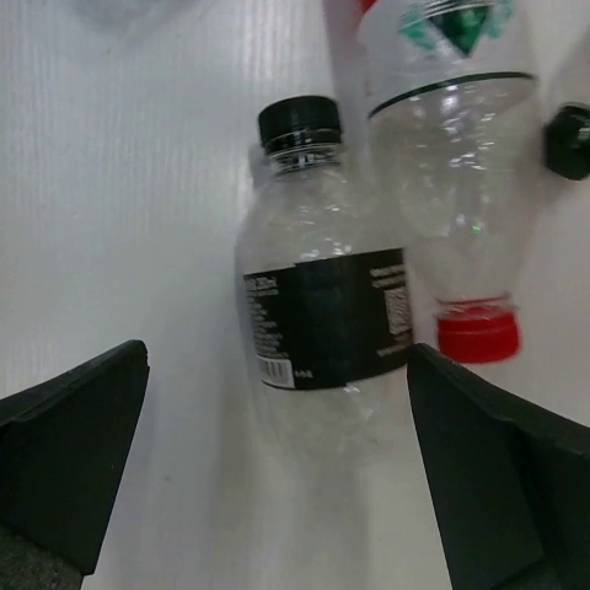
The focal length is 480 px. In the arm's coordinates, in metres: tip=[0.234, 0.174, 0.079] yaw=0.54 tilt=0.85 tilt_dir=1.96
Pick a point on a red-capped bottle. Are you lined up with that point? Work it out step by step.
Red-capped bottle: pixel (449, 160)
Spot straight below the gripper: (267, 344)
Offset right in the picture ≈ 0.066 m
Offset up in the picture ≈ 0.065 m
Picture right, in the arm's axes = (cos(yaw), sin(yaw)) = (cos(0.54), sin(0.54)) = (0.858, 0.514)
Picture up, in the arm's axes = (-sin(yaw), cos(yaw)) = (-0.514, 0.858)
Move = offset right × picture right + offset up × picture up = 0.066 × (0.858, 0.514) + 0.065 × (-0.514, 0.858) = (0.023, 0.090) m
New position = tip + move = (0.234, 0.174) + (0.023, 0.090) = (0.257, 0.264) m
Distance to move = √(0.023² + 0.090²) = 0.093 m
Lined up (within 0.02 m)? 0.093 ≥ 0.02, so no
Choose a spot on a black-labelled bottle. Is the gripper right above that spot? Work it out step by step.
Black-labelled bottle: pixel (325, 320)
Spot straight below the gripper: (267, 344)
Offset right in the picture ≈ 0.018 m
Offset up in the picture ≈ 0.009 m
Picture right, in the arm's axes = (cos(yaw), sin(yaw)) = (cos(0.54), sin(0.54)) = (0.858, 0.514)
Picture up, in the arm's axes = (-sin(yaw), cos(yaw)) = (-0.514, 0.858)
Move = offset right × picture right + offset up × picture up = 0.018 × (0.858, 0.514) + 0.009 × (-0.514, 0.858) = (0.011, 0.017) m
New position = tip + move = (0.234, 0.174) + (0.011, 0.017) = (0.245, 0.191) m
Distance to move = √(0.011² + 0.017²) = 0.02025 m
Lined up (within 0.02 m)? 0.02025 ≥ 0.02, so no
